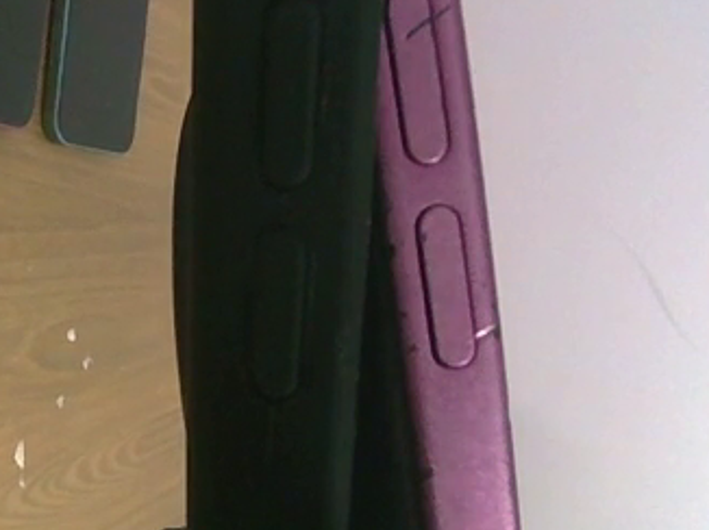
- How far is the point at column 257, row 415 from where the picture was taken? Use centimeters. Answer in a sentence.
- The range from the camera to the point at column 257, row 415 is 5.6 cm.
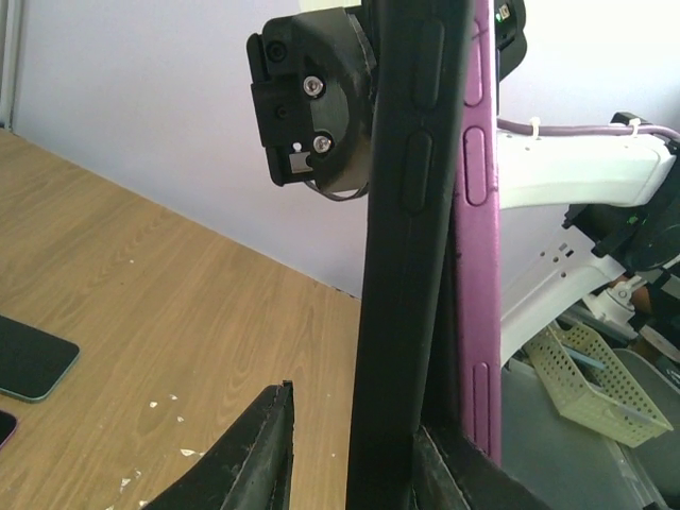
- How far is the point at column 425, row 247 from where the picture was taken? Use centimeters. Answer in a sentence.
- The range from the camera to the point at column 425, row 247 is 6.2 cm.
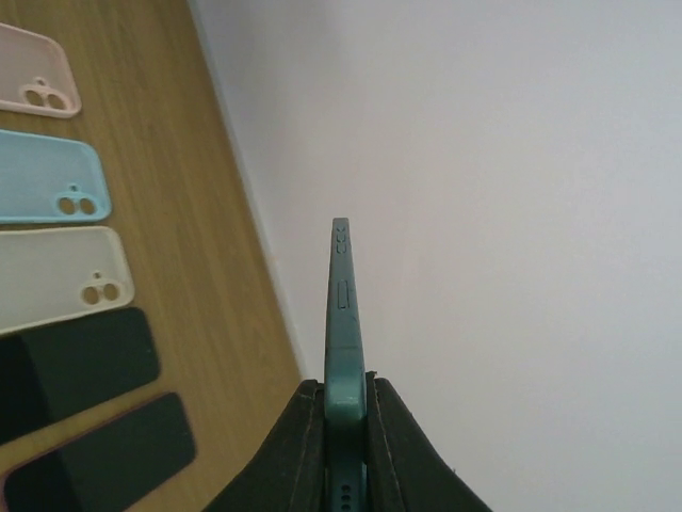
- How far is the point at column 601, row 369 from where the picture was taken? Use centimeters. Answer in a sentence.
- The range from the camera to the point at column 601, row 369 is 42.7 cm.
